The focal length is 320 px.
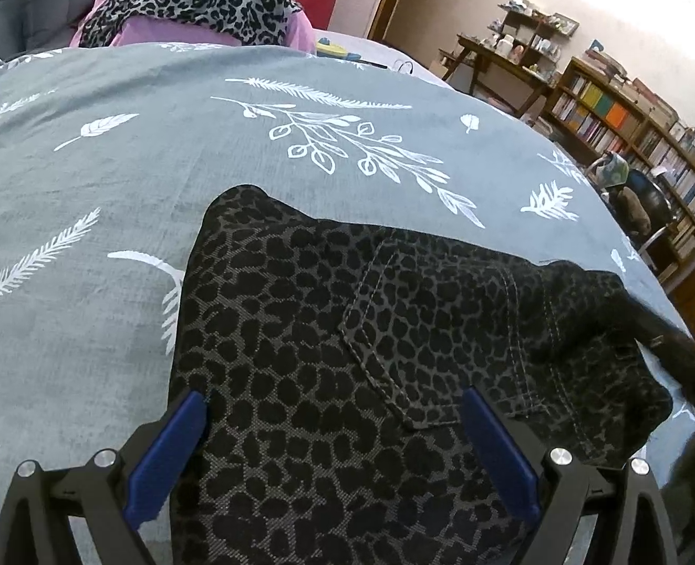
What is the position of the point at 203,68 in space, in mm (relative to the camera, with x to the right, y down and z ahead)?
(-216, -335, 383)

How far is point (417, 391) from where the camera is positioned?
0.139 metres

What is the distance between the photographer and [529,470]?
6.3cm

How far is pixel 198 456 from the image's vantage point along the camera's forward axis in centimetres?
9.3

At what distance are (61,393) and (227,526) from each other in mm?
119

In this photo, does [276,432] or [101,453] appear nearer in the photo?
[101,453]

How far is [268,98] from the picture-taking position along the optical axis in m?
0.398

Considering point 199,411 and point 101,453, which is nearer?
point 101,453

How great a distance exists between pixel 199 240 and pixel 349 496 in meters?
0.145

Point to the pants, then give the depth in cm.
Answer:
(337,371), 13.2 cm

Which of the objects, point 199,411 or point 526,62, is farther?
point 526,62

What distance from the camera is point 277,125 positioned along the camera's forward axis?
1.146 ft

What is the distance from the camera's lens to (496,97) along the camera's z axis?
265.3 centimetres

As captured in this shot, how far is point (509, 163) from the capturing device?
0.530 meters

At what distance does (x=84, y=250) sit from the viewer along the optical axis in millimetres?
169

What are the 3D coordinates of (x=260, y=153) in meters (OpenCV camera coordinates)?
(-0.086, -0.131, 0.300)

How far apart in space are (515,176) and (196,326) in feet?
1.843

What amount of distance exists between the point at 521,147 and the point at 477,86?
3.125 m
